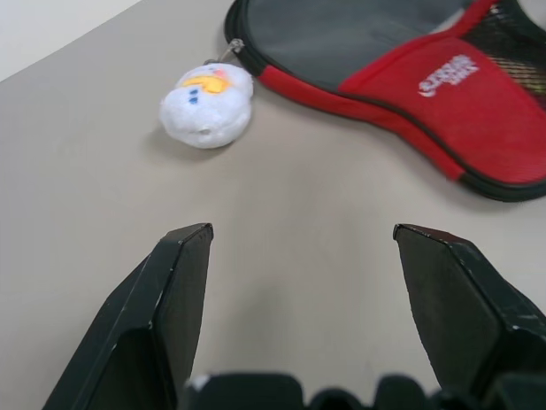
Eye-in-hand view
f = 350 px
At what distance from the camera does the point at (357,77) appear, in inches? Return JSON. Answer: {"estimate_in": 8.4}
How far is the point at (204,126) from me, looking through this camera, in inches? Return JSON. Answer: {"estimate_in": 7.9}
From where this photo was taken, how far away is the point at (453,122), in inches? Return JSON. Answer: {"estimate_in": 7.4}
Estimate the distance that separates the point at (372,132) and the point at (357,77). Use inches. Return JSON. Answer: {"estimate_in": 1.4}
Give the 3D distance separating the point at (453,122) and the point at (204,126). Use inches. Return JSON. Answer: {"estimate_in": 5.4}
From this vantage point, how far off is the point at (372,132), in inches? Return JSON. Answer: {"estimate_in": 8.3}
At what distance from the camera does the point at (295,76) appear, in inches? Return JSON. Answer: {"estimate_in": 9.1}
